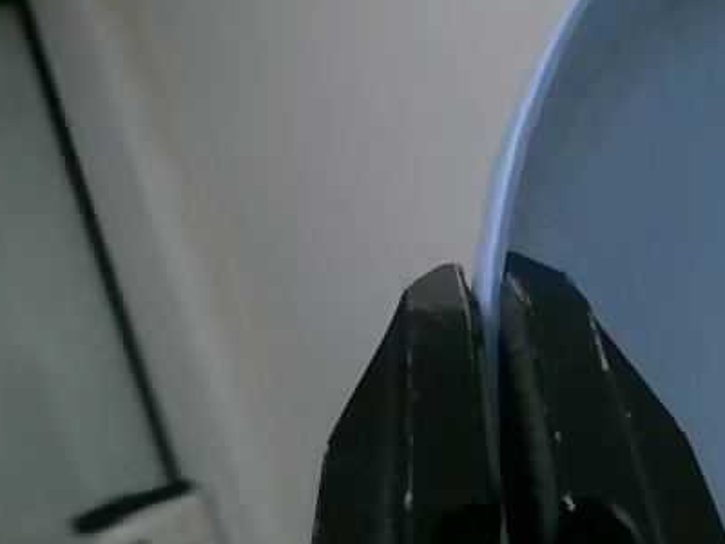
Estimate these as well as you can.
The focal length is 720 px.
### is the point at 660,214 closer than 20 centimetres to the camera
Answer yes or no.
yes

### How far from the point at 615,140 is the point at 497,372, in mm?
58 millimetres

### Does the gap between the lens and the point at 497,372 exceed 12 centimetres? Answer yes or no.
no

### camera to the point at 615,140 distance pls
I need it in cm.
12 centimetres

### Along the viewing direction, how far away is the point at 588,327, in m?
0.08 metres

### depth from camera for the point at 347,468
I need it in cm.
6 centimetres

